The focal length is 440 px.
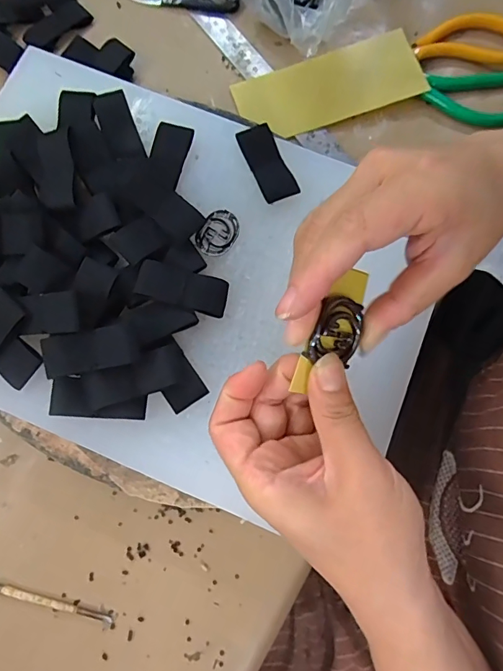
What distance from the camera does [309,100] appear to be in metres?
0.384

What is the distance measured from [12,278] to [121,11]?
295 millimetres

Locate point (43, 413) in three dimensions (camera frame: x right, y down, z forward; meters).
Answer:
(-0.131, 0.049, 0.275)

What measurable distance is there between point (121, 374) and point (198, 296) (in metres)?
0.070

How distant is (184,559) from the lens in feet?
0.973

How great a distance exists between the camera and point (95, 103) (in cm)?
32.3

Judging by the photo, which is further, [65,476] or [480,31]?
[480,31]

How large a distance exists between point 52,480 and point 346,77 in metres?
0.396

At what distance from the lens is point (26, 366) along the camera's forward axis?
0.908 ft

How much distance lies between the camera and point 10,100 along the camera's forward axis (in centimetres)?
32.5

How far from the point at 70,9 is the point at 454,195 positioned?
1.352ft

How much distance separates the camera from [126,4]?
404 mm

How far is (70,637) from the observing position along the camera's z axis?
285 millimetres

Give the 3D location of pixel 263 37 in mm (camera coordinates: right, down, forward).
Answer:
(10, -272, 399)

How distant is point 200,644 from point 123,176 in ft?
1.023

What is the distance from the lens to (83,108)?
1.052ft

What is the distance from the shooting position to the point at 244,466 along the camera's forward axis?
19.8cm

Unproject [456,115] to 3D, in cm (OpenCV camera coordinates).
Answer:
(17.3, -18.6, 37.7)

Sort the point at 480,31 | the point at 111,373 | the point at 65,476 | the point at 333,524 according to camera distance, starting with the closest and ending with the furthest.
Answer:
1. the point at 333,524
2. the point at 111,373
3. the point at 65,476
4. the point at 480,31

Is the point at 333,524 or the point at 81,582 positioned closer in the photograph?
the point at 333,524

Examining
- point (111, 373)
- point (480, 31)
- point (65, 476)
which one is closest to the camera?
point (111, 373)

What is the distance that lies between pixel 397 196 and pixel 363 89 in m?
0.269

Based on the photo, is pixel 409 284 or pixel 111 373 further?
pixel 111 373
